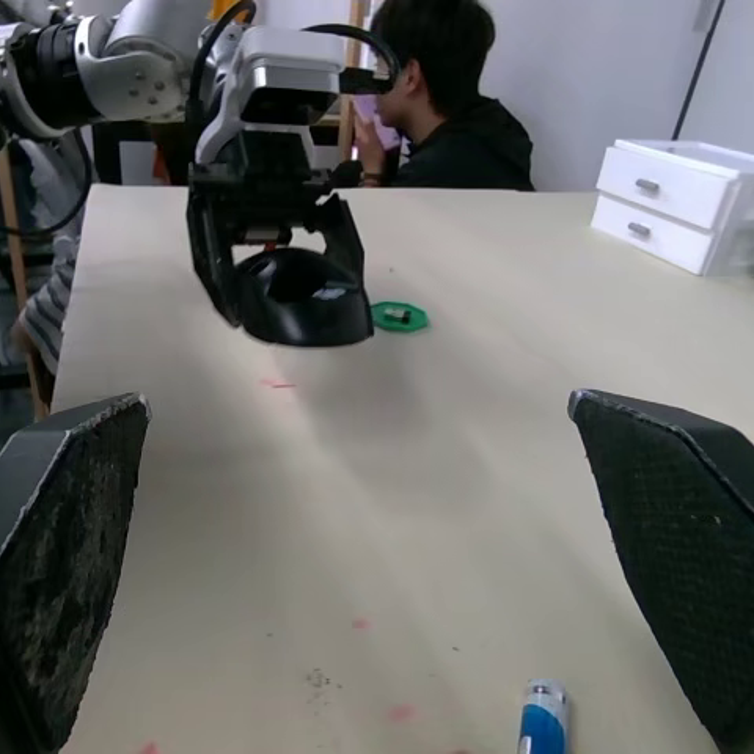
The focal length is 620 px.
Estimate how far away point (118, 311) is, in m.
0.451
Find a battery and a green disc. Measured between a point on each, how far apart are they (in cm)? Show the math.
Battery: pixel (541, 717), depth ≈ 19.7 cm
Green disc: pixel (395, 316), depth ≈ 46.9 cm
Gap in the image plane ≈ 15.2 cm
Depth gap = 46.9 − 19.7 = 27.2 cm
Distance = √(gap in the image plane² + depth gap²) = √(15.2² + 27.2²) = 31.2 cm
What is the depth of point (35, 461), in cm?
6.7
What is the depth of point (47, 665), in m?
0.063
